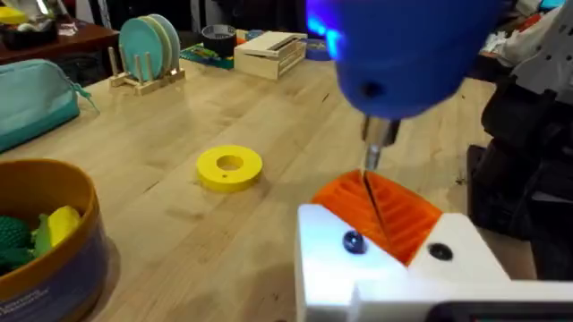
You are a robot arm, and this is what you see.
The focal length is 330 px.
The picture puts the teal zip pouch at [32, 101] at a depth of 0.477 m.
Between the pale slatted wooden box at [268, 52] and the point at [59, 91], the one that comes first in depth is the point at [59, 91].
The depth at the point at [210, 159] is 0.449 m.
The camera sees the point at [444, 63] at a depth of 0.072 m.
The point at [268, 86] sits 0.707 m from the camera.
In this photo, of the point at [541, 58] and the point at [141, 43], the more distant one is the point at [141, 43].
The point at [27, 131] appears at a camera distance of 0.471 m.
